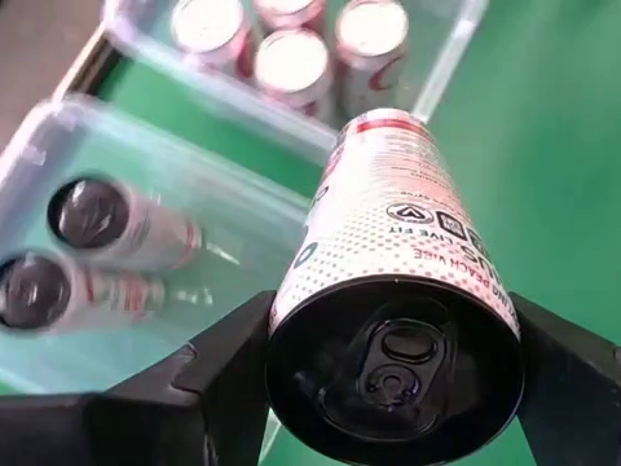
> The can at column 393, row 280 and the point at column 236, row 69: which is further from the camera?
the point at column 236, row 69
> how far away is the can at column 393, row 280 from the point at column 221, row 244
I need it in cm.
38.6 cm
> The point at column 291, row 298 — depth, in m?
0.090 m
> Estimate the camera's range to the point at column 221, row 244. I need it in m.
0.452 m
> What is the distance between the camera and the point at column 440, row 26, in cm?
47.0 cm
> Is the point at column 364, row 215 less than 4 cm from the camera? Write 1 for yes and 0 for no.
0
